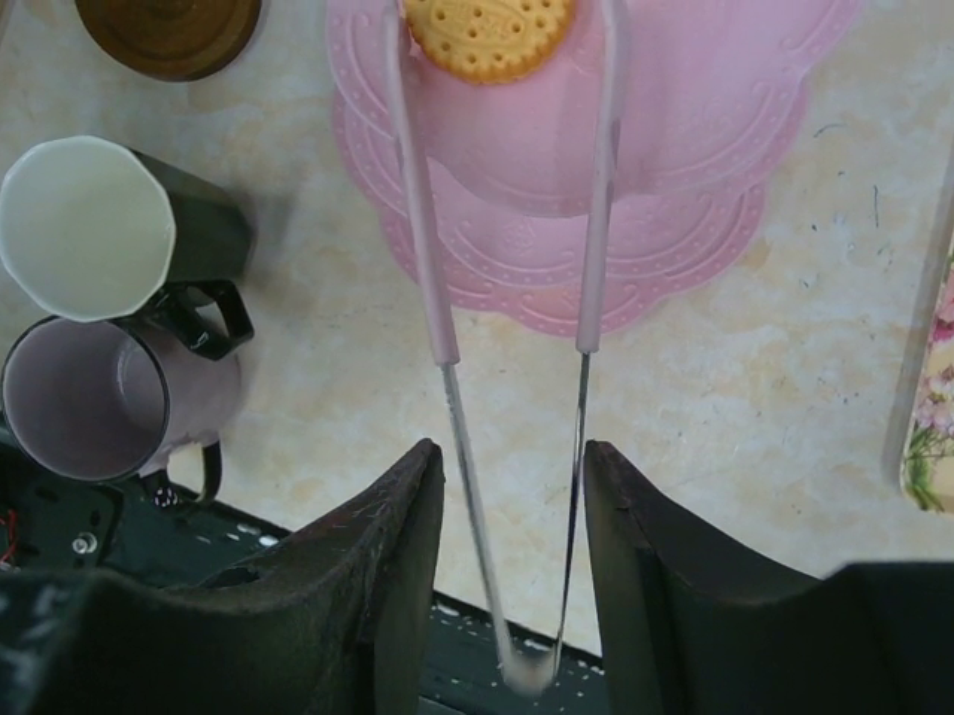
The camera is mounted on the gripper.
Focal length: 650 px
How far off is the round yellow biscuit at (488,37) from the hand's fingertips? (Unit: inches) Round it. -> 4
